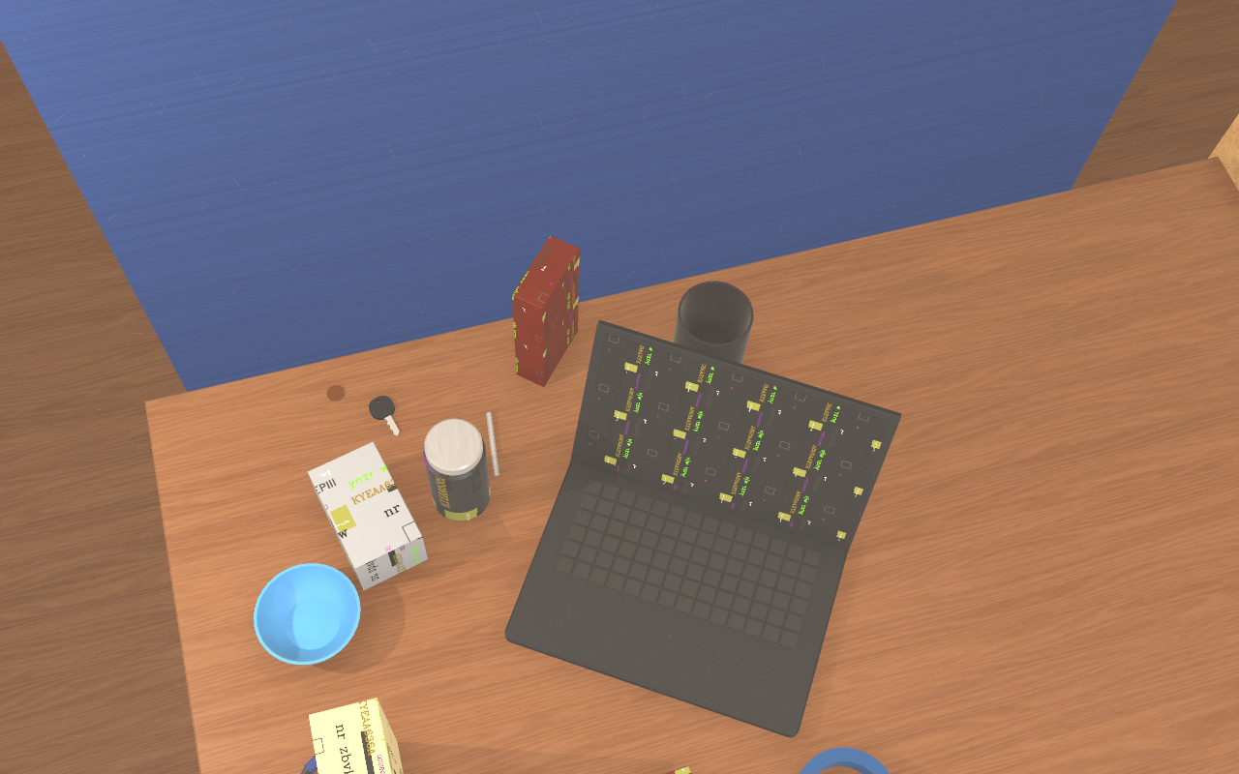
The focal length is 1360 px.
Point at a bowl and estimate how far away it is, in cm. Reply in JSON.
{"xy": [307, 613], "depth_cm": 141.9}
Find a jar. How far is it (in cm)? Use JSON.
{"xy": [457, 469], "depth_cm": 135.8}
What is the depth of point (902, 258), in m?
1.656
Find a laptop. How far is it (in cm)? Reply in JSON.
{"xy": [701, 528], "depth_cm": 147.1}
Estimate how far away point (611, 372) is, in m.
1.412
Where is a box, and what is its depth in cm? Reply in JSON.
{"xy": [546, 311], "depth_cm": 142.0}
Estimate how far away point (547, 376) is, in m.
1.549
